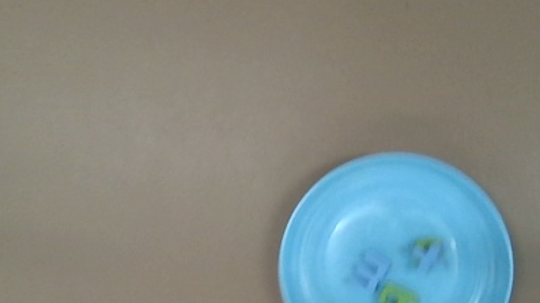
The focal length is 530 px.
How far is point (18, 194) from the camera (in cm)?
54.0
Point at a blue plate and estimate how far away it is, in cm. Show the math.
Pixel: (397, 264)
Opposite edges: (279, 266), (512, 266)
Apparent size = 512 - 279 = 233 px
Real size ≈ 19.9 cm
Depth = focal length · real size / apparent size = 530 · 19.9 / 233 = 45.3 cm
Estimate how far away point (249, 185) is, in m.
0.503
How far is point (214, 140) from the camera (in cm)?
50.8
